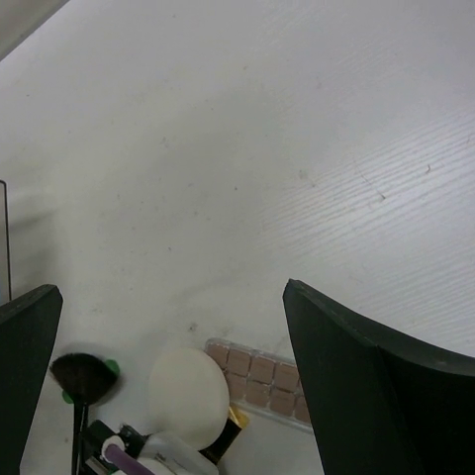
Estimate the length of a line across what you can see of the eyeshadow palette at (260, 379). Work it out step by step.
True size ≈ 5.1 cm
Opposite edges: (250, 410), (270, 354)
Size in pixels = √((270 - 250)² + (410 - 354)²) = 59 px
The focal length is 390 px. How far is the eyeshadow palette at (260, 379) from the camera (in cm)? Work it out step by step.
Distance from the camera = focal length × true size / size in pixels = 390 × 5.1 / 59 = 33.7 cm
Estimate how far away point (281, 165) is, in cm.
34.7
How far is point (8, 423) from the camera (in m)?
0.105
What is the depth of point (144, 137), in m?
0.414
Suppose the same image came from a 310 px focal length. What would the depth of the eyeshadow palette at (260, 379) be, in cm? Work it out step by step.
Distance from the camera = focal length × true size / size in pixels = 310 × 5.1 / 59 = 26.8 cm
